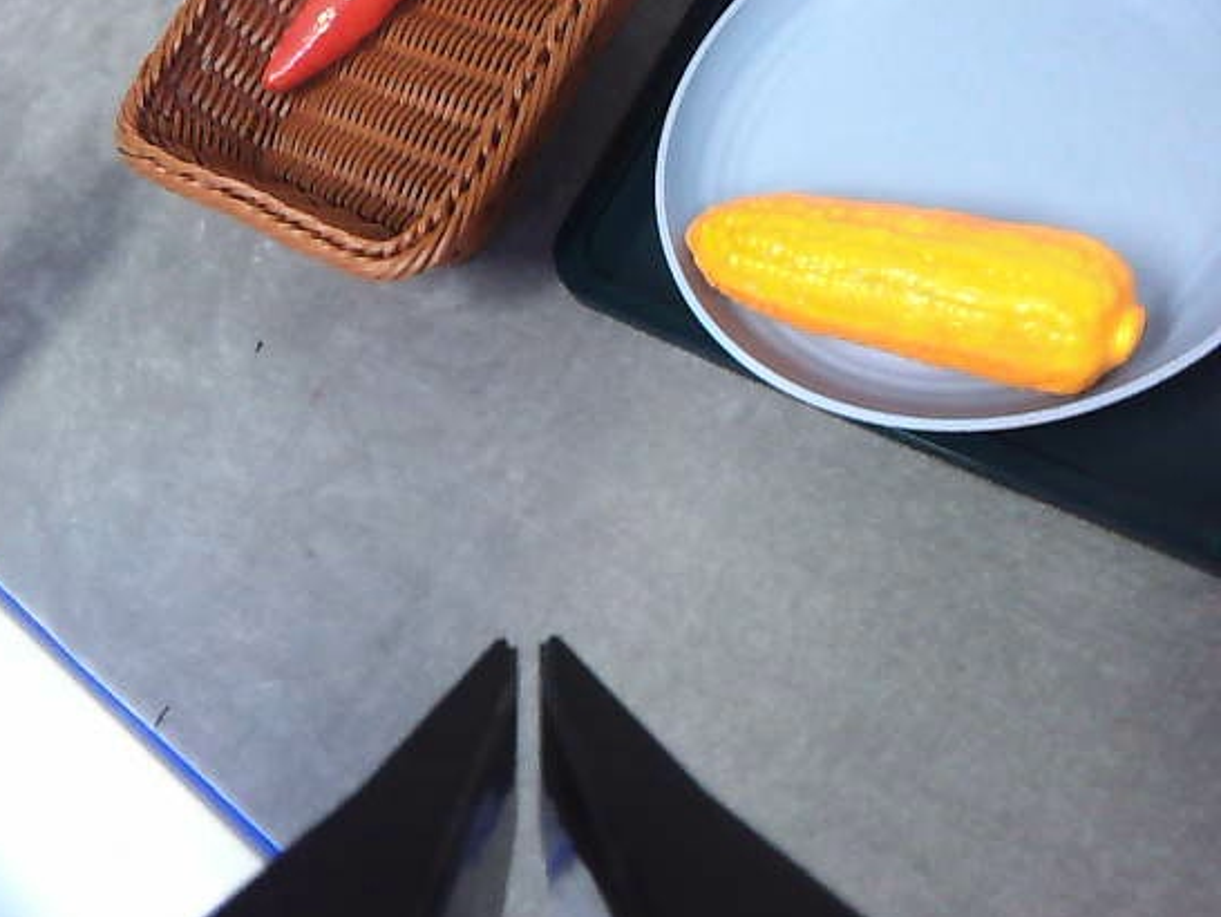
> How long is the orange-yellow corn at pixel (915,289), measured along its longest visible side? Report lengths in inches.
5.2 in end to end.
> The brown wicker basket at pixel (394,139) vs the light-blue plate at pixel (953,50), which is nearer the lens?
It's the light-blue plate.
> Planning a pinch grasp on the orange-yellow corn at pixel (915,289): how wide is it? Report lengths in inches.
I'd estimate 1.7 in.
